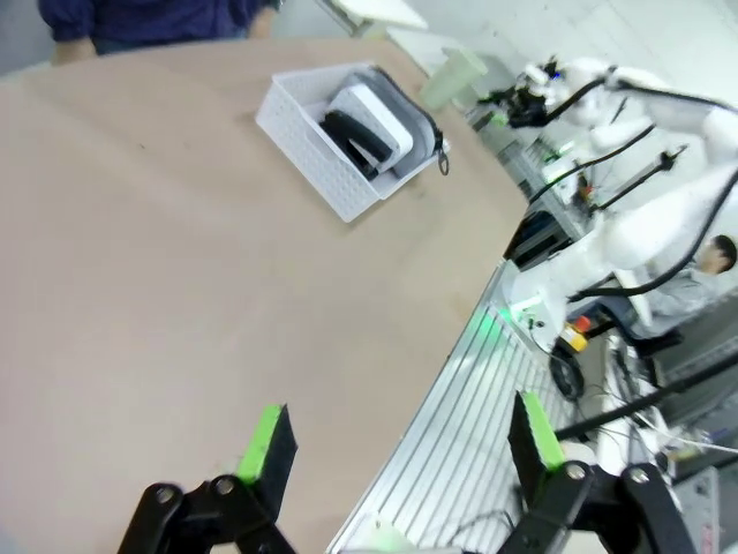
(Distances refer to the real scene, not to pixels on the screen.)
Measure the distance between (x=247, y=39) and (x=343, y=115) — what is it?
0.272 metres

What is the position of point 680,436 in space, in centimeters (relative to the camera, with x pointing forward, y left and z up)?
(108.0, -101.5, -46.3)

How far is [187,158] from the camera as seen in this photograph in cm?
42.4

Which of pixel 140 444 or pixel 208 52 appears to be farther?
pixel 208 52

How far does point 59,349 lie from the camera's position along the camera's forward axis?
0.853 ft

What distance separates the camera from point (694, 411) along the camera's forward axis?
2.665 metres

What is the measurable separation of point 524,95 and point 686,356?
347.6 centimetres

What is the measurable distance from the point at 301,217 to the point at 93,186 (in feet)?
0.818

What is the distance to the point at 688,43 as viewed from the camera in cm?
237.6

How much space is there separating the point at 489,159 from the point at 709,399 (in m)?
3.152

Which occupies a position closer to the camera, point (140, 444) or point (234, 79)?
point (140, 444)

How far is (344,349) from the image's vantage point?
17.75 inches

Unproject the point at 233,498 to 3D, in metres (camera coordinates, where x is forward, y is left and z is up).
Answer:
(0.087, 0.034, -0.047)

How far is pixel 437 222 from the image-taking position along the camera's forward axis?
0.703 metres

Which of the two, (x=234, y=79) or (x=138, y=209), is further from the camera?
(x=234, y=79)

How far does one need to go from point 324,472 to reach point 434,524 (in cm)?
31.4

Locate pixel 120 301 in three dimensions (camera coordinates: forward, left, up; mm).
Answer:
(312, 221, -3)

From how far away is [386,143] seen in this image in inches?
23.50

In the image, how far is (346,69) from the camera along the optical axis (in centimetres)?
59.7

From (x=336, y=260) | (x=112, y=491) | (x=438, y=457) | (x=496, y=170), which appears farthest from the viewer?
(x=496, y=170)

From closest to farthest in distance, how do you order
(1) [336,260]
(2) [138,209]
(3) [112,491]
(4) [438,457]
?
1. (3) [112,491]
2. (2) [138,209]
3. (1) [336,260]
4. (4) [438,457]

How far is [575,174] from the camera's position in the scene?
8.192 feet

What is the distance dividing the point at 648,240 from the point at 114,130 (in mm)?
935
